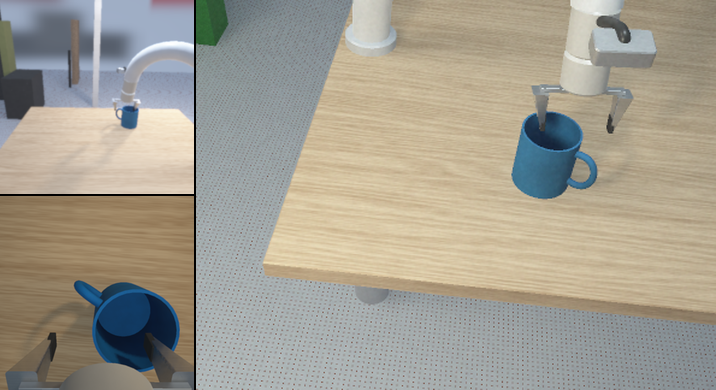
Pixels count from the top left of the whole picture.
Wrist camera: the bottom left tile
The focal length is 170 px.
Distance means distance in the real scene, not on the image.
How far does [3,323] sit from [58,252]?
0.139 meters

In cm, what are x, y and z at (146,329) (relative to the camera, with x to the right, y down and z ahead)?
(7.0, 5.1, 24.6)

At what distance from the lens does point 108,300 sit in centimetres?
16.6

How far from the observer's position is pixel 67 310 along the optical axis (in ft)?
0.860

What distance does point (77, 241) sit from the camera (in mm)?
248

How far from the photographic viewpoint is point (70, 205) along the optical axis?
24.2cm

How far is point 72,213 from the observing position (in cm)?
24.3

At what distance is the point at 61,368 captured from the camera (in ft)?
0.902

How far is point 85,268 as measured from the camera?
0.831 ft

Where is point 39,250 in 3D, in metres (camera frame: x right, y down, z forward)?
(-0.083, -0.062, 0.251)

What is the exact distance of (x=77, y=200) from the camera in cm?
24.1
